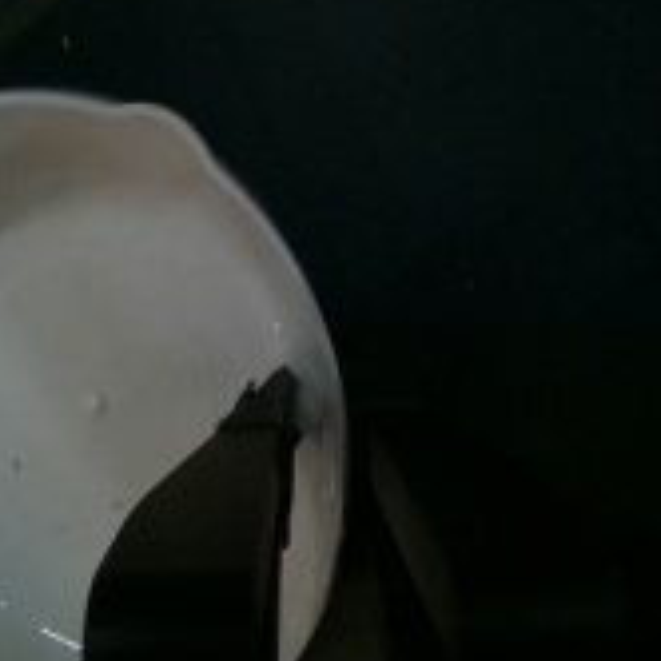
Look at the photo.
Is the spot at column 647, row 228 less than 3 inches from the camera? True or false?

false

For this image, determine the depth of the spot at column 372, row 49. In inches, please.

It's roughly 5.0 inches from the lens.

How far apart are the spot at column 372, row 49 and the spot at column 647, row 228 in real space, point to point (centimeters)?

Straight line: 6.7 centimeters.

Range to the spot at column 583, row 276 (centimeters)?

It's about 14.2 centimeters away.

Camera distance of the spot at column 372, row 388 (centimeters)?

I'd say 14.4 centimeters.

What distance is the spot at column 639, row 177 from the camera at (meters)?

Somewhere near 0.138 meters.

